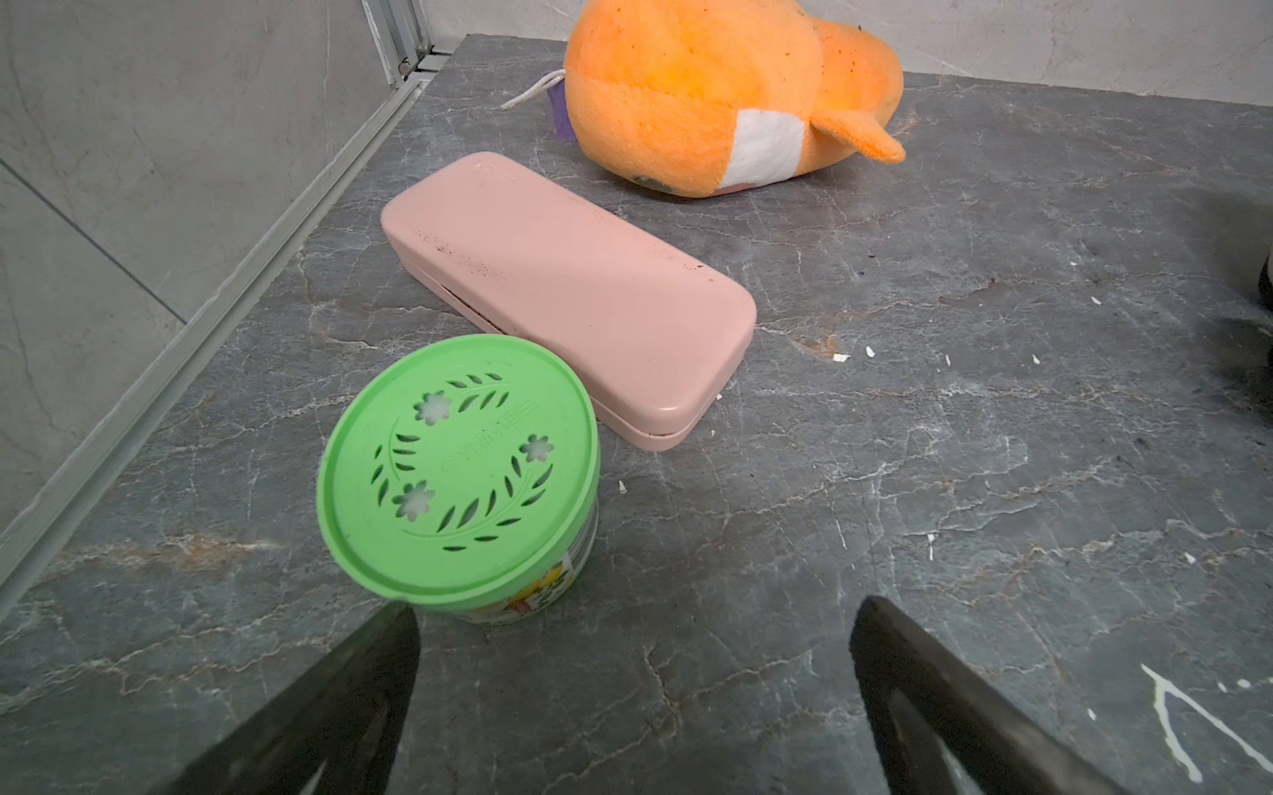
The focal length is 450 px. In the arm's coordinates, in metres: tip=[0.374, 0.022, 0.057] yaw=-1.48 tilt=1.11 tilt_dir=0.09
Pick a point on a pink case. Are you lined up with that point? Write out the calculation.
Pink case: at (564, 295)
Where the gripper would land, going straight down: (633, 661)
Error right in the image ≈ -0.027 m
Error up in the image ≈ 0.111 m
Image right, in the arm's axes = (cos(yaw), sin(yaw)) = (cos(-1.48), sin(-1.48)) = (0.091, -0.996)
Image up, in the arm's axes = (-sin(yaw), cos(yaw)) = (0.996, 0.091)
Move = error right × image right + error up × image up = -0.027 × (0.091, -0.996) + 0.111 × (0.996, 0.091) = (0.108, 0.037) m
New position = tip + move = (0.374, 0.022) + (0.108, 0.037) = (0.482, 0.059) m
Length of the move = √(0.108² + 0.037²) = 0.114 m
Lined up (within 0.02 m)? 0.114 ≥ 0.02, so no
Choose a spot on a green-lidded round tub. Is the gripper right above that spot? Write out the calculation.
Green-lidded round tub: at (457, 468)
Where the gripper would land, going straight down: (633, 661)
Error right in the image ≈ -0.044 m
Error up in the image ≈ 0.033 m
Image right, in the arm's axes = (cos(yaw), sin(yaw)) = (cos(-1.48), sin(-1.48)) = (0.091, -0.996)
Image up, in the arm's axes = (-sin(yaw), cos(yaw)) = (0.996, 0.091)
Move = error right × image right + error up × image up = -0.044 × (0.091, -0.996) + 0.033 × (0.996, 0.091) = (0.029, 0.047) m
New position = tip + move = (0.374, 0.022) + (0.029, 0.047) = (0.403, 0.069) m
Length of the move = √(0.029² + 0.047²) = 0.055 m
Lined up (within 0.02 m)? 0.055 ≥ 0.02, so no
